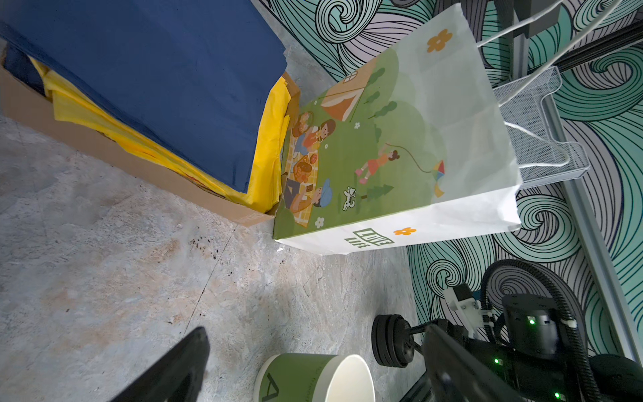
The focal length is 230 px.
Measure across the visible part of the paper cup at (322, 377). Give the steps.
Physical size ≈ 12.7 cm
Endpoints: (256, 377), (371, 377)
Size in pixels = 371 - 256 = 115 px
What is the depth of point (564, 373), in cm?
26.9
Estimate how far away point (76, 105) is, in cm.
13.7
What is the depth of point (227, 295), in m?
0.251
